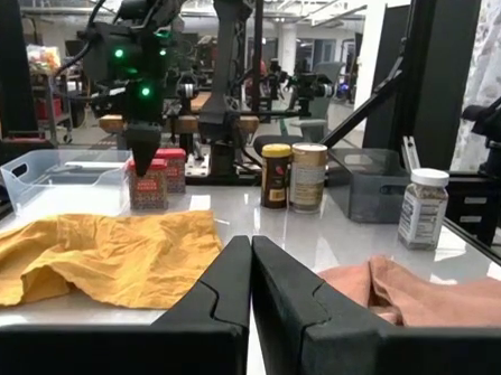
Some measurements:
Q: If the mustard cloth at [133, 260] were picked up and set down at the white-lidded jar, which way would it have moved across the image: left or right?
A: Right
Q: Is the white-lidded jar down or up from the mustard cloth at [133, 260], going by the image?
A: Up
